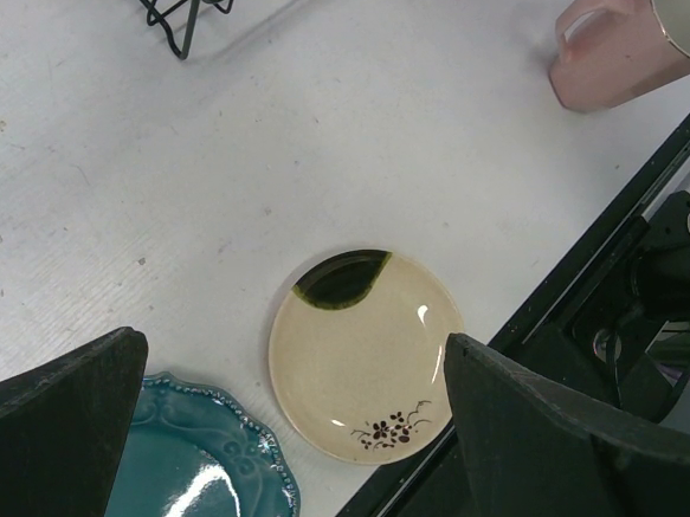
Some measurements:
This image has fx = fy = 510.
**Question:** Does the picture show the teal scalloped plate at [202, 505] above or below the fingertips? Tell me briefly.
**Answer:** In the picture, the teal scalloped plate at [202, 505] is below the fingertips.

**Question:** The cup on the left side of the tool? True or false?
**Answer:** False

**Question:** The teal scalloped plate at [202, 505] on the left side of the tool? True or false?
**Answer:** True

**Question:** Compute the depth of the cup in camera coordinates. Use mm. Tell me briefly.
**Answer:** Measured from the camera, the cup is 354 millimeters away.

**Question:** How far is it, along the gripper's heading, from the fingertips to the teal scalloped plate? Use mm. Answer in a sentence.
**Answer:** The remaining forward travel before the fingers are even with the teal scalloped plate is 16 millimeters.

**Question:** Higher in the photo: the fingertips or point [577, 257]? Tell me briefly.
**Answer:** Point [577, 257] is higher in the photo.

